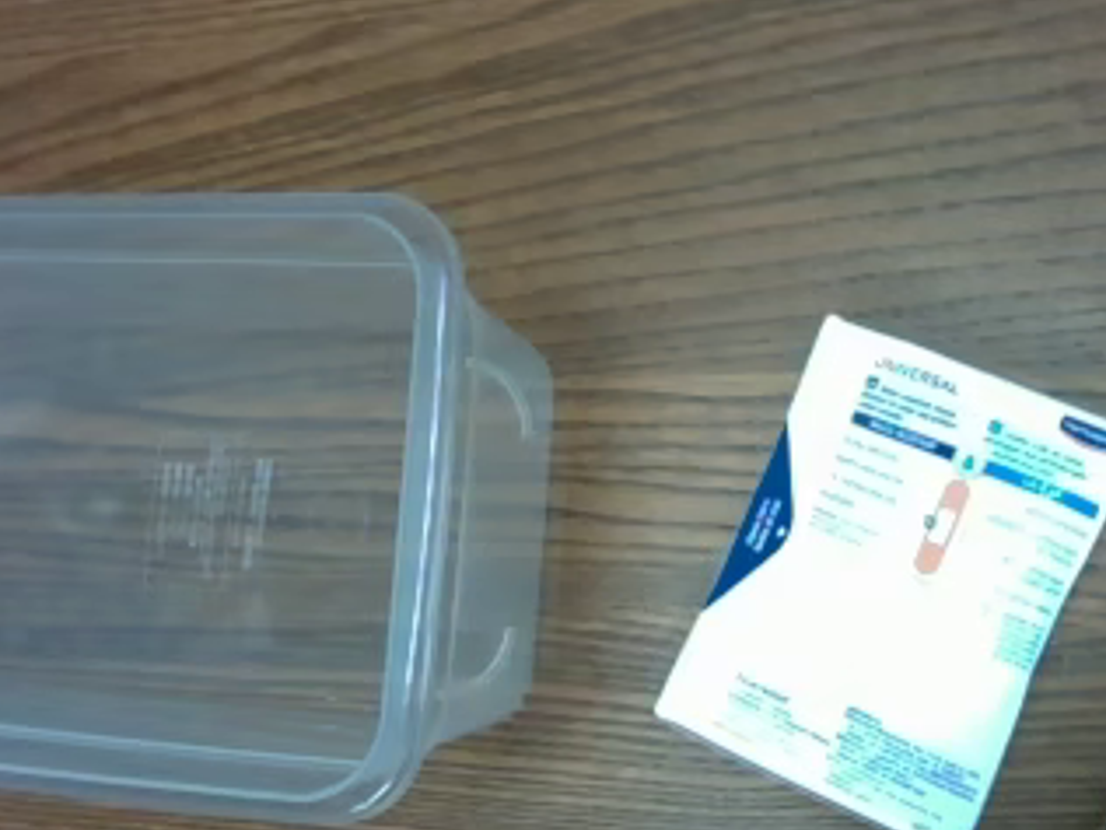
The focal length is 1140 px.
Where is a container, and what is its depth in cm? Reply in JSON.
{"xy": [64, 467], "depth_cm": 36.8}
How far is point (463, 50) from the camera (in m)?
0.35
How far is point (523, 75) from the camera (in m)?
0.35
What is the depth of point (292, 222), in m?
0.25
